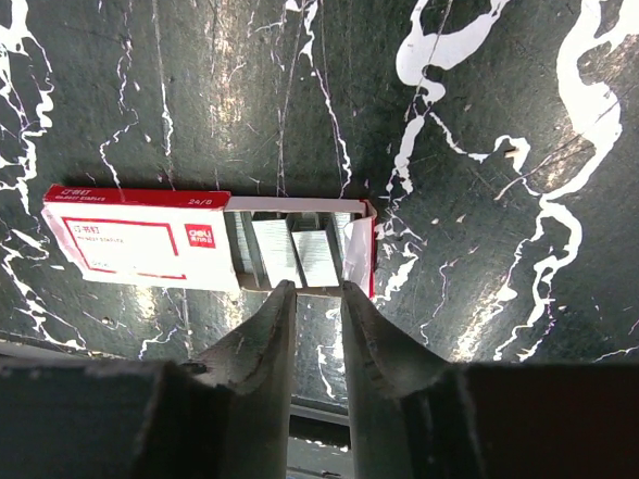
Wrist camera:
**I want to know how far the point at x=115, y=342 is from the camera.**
~22.3 cm.

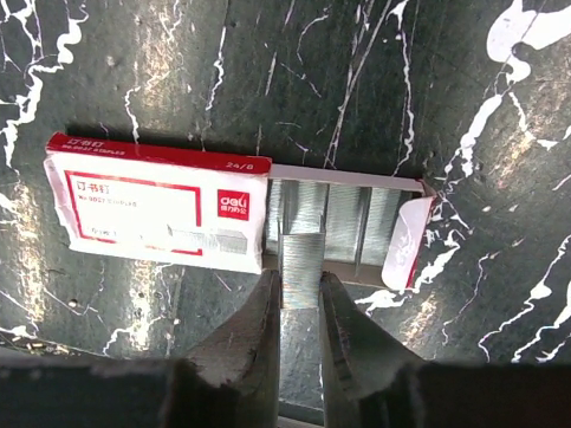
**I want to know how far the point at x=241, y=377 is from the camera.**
~6.8 cm.

